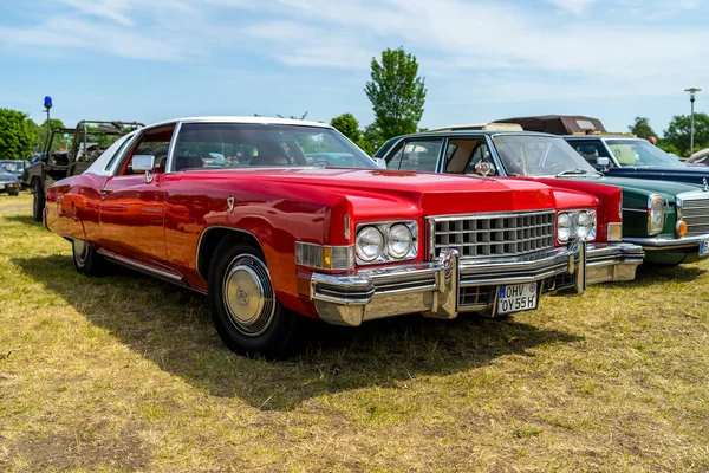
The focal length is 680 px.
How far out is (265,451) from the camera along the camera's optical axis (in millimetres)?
2885

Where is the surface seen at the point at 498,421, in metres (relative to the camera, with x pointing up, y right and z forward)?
(-0.87, 0.68, 3.22)

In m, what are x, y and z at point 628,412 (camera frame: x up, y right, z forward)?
(-0.86, 1.35, 3.35)

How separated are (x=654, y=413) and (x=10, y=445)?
9.78 feet

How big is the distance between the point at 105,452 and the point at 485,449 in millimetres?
1610

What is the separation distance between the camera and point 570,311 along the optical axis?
18.1 ft

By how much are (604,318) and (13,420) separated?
162 inches

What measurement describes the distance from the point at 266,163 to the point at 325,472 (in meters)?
2.82

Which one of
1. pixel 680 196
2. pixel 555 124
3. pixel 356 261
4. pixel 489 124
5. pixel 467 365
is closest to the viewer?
pixel 356 261

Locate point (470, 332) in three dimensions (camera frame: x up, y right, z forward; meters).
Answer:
(-0.68, 0.82, 4.78)

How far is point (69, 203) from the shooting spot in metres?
6.81

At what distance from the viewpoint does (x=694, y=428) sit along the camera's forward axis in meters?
3.14

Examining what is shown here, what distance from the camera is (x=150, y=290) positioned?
20.6ft

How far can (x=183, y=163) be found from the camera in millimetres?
5016

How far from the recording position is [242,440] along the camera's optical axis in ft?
9.80

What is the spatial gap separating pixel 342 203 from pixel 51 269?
17.1 ft

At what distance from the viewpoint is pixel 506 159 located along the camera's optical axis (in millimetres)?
6934

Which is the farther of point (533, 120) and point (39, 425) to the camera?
point (533, 120)

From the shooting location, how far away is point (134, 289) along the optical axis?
6320 mm

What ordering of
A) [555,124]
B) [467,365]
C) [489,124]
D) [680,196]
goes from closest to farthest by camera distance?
[467,365]
[680,196]
[489,124]
[555,124]

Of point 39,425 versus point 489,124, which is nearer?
point 39,425

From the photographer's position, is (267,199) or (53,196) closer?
(267,199)

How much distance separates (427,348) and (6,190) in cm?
2086
